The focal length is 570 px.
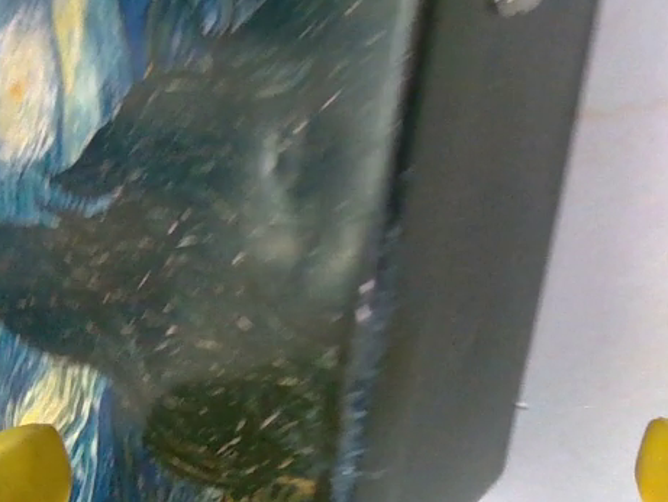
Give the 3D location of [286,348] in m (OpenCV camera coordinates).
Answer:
(-0.006, 0.013, 0.076)

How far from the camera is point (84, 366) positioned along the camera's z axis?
10.5cm

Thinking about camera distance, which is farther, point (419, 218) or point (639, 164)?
point (639, 164)

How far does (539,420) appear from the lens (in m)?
0.142

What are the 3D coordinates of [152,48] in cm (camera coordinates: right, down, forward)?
(-2.9, -3.2, 9.0)

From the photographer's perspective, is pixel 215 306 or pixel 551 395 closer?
pixel 215 306

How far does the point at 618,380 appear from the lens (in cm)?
13.1

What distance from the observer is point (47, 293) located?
11.1 centimetres

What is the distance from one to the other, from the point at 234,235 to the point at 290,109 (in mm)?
20

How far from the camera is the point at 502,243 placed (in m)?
0.105

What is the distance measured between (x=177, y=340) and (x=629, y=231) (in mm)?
101

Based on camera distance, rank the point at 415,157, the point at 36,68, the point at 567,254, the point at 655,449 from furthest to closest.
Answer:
1. the point at 567,254
2. the point at 36,68
3. the point at 655,449
4. the point at 415,157

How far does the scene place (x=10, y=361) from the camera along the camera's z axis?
0.120 metres

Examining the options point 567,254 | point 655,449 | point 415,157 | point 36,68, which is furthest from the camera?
point 567,254

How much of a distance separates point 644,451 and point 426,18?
7.7cm

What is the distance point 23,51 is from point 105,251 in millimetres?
47

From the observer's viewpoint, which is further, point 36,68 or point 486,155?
point 36,68

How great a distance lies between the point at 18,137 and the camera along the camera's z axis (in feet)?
0.376

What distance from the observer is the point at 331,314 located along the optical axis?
0.072 metres

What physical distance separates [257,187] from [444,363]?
0.134 feet

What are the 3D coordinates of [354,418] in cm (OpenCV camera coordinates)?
(0.3, 2.1, 7.2)

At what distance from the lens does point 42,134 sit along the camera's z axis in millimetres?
109

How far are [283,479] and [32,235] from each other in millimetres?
72
